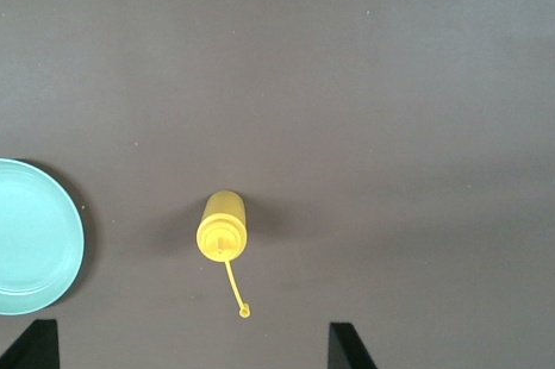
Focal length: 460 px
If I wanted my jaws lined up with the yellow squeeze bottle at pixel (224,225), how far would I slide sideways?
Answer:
Right: 1.0cm.
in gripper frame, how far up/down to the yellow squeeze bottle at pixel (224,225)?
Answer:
Down: 2.7cm.
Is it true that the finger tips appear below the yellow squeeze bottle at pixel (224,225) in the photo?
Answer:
Yes.
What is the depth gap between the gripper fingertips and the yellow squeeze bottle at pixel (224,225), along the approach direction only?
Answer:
Approximately 26.2cm.
